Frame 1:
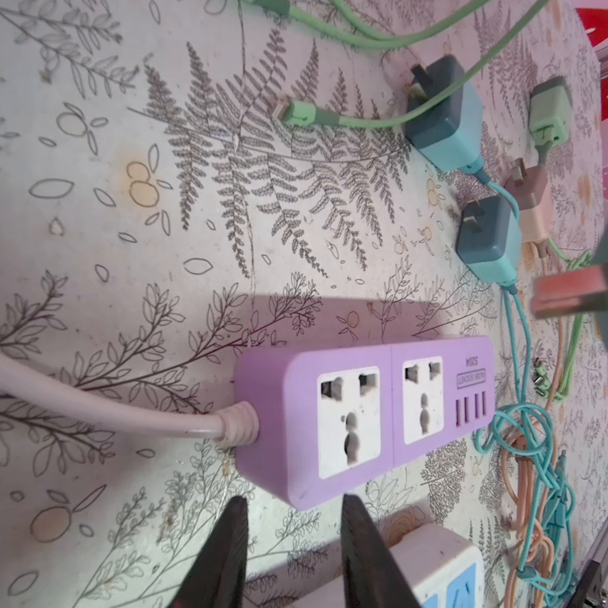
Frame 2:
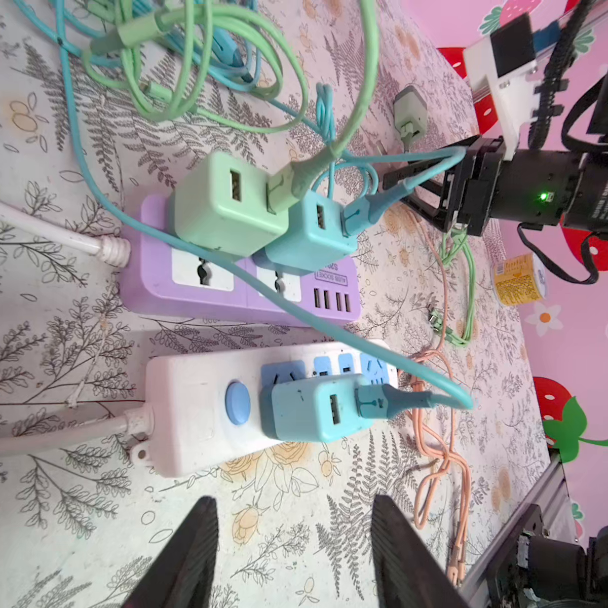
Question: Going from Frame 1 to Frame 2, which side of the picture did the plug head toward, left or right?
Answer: Left

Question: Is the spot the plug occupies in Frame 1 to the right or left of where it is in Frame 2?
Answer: Right

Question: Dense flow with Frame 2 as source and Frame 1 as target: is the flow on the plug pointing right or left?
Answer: Right

